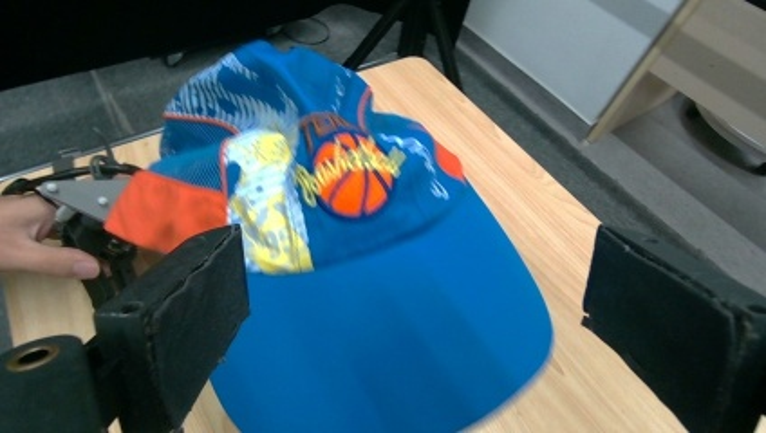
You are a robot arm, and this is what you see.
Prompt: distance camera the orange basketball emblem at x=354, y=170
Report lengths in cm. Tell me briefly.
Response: The orange basketball emblem at x=354, y=170 is at a depth of 15.0 cm.

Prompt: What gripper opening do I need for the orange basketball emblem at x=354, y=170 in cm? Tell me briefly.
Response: Width-wise, the orange basketball emblem at x=354, y=170 comes in at 3.2 cm.

